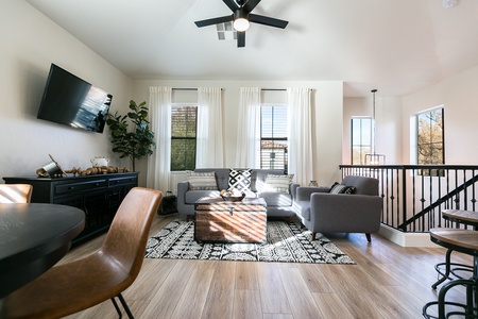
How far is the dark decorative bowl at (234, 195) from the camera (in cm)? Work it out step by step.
Edges: (219, 195), (245, 195)
Actual span ≈ 35.2 cm
Span in the image = 245 - 219 = 26 px
Focal length ≈ 220 px
Depth = focal length × actual span / span in the image = 220 × 35.2 / 26 = 297.8 cm
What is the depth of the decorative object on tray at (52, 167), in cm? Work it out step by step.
Edges: (48, 154), (64, 174)
Actual span ≈ 28.1 cm
Span in the image = √((64 - 48)² + (174 - 154)²) = 26 px
Depth = focal length × actual span / span in the image = 220 × 28.1 / 26 = 237.8 cm
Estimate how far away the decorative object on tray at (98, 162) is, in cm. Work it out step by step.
Edges: (90, 161), (109, 161)
Actual span ≈ 28.7 cm
Span in the image = 109 - 90 = 19 px
Depth = focal length × actual span / span in the image = 220 × 28.7 / 19 = 332.3 cm
